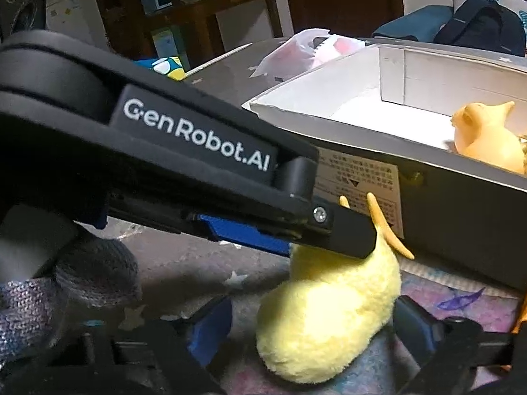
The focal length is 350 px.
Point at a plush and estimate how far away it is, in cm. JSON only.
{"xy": [331, 314], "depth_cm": 13.5}
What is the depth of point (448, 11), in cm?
140.2
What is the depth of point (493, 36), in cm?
111.0
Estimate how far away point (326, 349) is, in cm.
13.1
